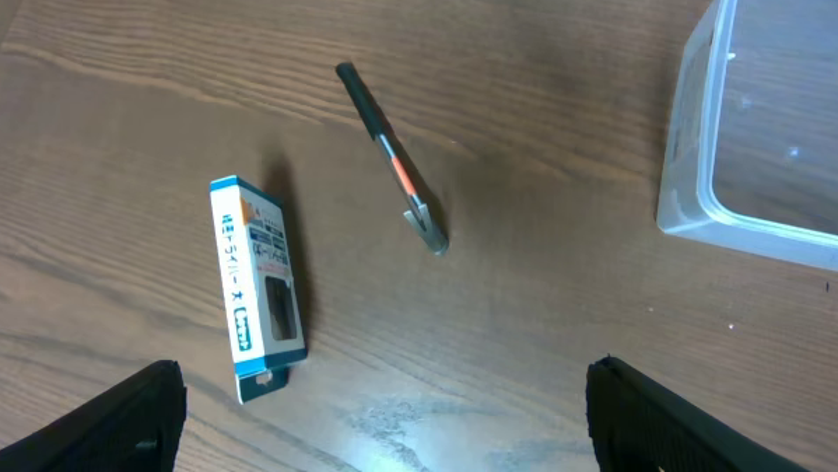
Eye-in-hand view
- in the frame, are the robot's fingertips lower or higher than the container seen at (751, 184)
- lower
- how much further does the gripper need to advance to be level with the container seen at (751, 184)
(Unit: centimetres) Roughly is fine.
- 24 cm
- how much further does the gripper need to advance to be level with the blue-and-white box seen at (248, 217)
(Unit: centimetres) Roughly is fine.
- 21 cm
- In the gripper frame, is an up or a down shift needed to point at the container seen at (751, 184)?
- down
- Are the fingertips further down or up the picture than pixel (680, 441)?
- up
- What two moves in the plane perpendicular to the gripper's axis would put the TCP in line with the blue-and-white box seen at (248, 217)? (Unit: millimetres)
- 103 mm left, 63 mm down
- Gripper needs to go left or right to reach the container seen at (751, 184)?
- right
